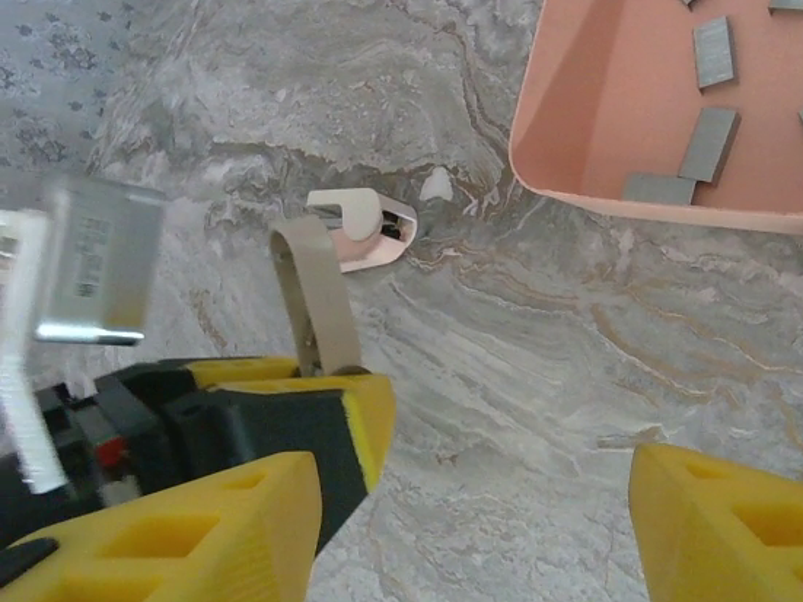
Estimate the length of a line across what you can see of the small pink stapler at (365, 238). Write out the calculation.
Actual span ≈ 3.9 cm
Endpoints: (359, 188), (369, 266)
Span in the image = √((369 - 359)² + (266 - 188)²) = 79 px
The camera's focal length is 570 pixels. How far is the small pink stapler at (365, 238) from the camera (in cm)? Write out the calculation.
Depth = focal length · actual span / span in the image = 570 · 3.9 / 79 = 28.1 cm
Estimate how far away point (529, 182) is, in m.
0.196
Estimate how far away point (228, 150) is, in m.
0.422
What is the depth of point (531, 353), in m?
0.226
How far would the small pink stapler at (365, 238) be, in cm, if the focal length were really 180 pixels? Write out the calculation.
Depth = focal length · actual span / span in the image = 180 · 3.9 / 79 = 8.9 cm
